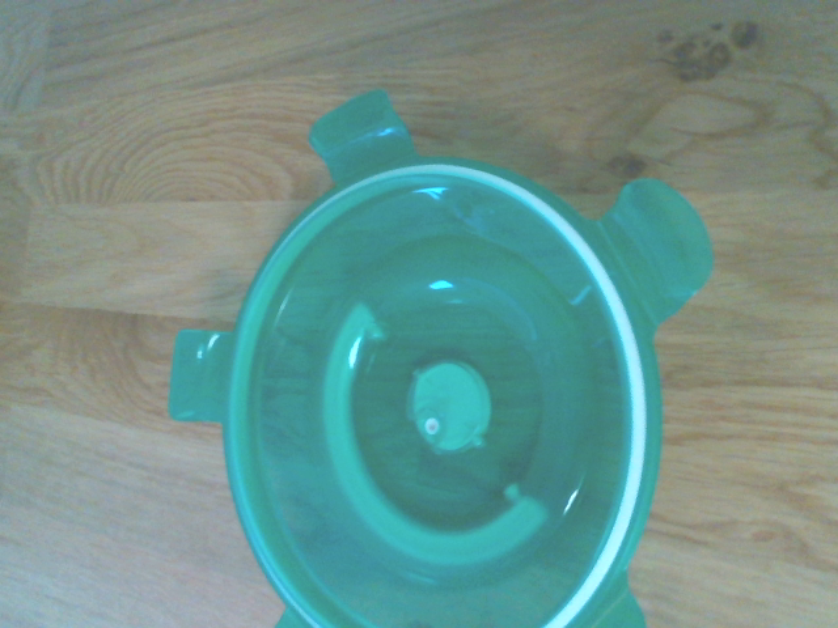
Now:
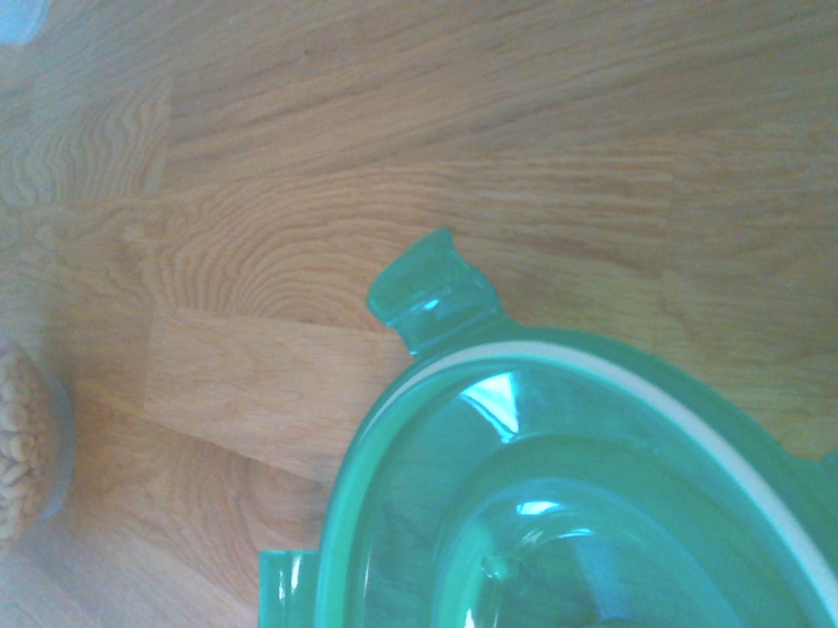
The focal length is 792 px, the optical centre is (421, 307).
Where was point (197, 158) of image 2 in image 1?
[76, 80]
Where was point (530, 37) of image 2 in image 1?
out of view
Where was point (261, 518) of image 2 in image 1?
[149, 358]
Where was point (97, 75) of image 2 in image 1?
out of view
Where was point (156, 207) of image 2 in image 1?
[31, 122]
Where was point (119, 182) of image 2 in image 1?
out of view
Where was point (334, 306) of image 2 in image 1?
[215, 186]
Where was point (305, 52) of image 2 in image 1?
out of view
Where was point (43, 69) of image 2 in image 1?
out of view
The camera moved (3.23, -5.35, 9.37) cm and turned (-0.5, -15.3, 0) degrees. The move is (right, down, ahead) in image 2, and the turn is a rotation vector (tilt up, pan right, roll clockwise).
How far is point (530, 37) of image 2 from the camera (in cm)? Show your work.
Same point in image 1: out of view, so can't triangulate
Depth by eye ≈ 20.0 cm
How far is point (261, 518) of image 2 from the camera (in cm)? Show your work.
Same point in image 1: (149, 358)
Lens distortion: small
With the camera's turn undone = (149, 358) rotated by (0.5, 15.3, 0) degrees = (370, 349)
Shift in y = 349 - 518 = -169 px
Pixels from centre = 349 - 307 = 42 px
Depth = (focal length * move down - pixels from centre * move ahead) / shift = (792 * (-5.35) - 42 * 9.37) / (-169) = (-4237.2 - 393.54) / (-169) = -4630.74 / (-169) = 27.4 cm
